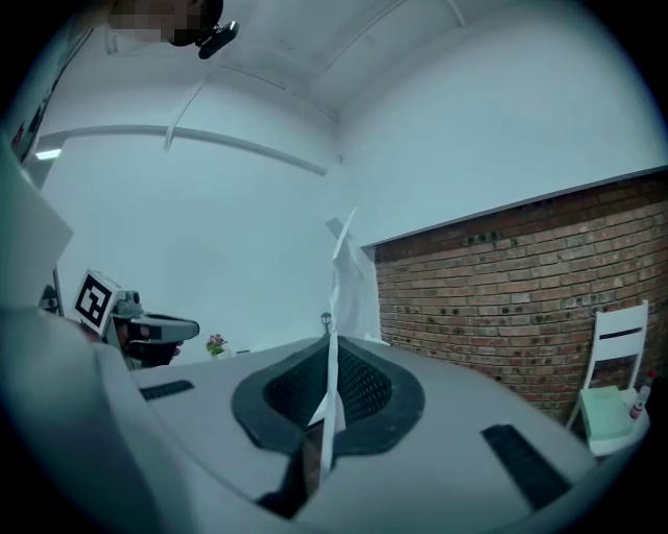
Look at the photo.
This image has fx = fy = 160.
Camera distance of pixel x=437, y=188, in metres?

approximately 0.776 meters

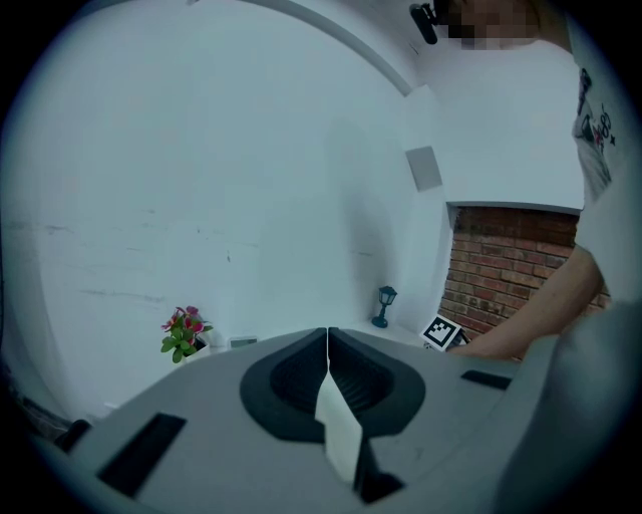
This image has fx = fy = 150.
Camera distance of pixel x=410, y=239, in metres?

approximately 0.773 meters

